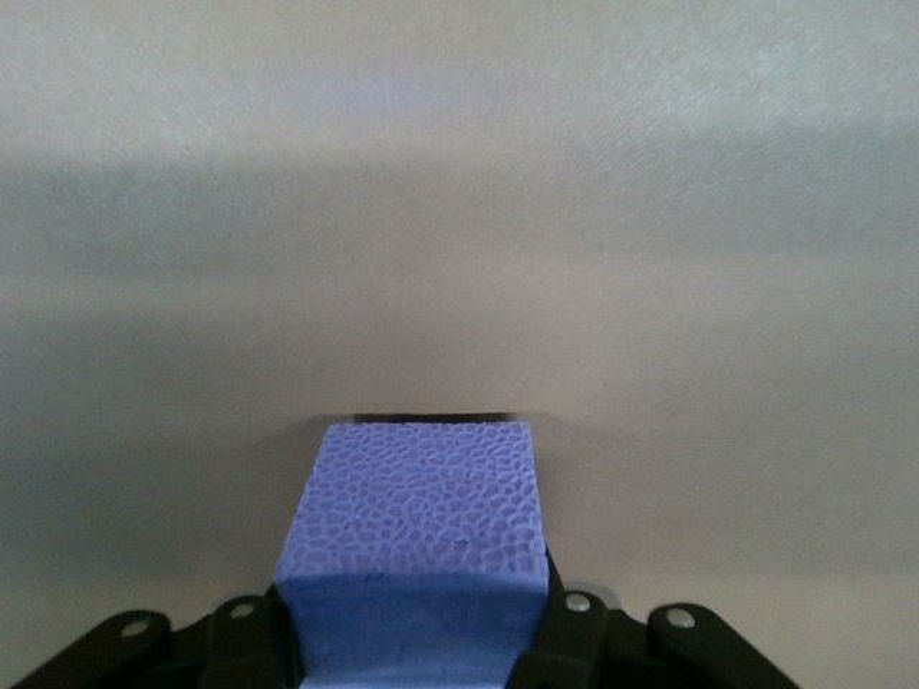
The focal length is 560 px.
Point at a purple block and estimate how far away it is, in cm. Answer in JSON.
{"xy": [412, 574], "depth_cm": 11.4}
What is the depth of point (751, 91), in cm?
14.2
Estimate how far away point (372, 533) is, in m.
0.124
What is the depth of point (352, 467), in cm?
14.6
